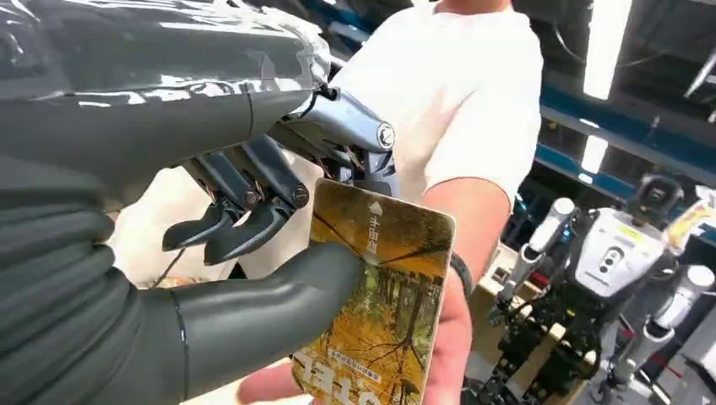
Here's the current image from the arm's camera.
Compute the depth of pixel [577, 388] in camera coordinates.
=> approximately 5.7 feet
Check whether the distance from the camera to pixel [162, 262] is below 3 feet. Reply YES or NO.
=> YES
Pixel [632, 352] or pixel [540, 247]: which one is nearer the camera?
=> pixel [632, 352]
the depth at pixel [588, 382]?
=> approximately 5.8 feet
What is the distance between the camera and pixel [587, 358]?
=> approximately 5.8 feet
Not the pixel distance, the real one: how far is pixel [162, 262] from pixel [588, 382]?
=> approximately 6.6 feet
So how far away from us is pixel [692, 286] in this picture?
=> approximately 4.9 feet
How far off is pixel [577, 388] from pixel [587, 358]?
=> approximately 0.5 feet
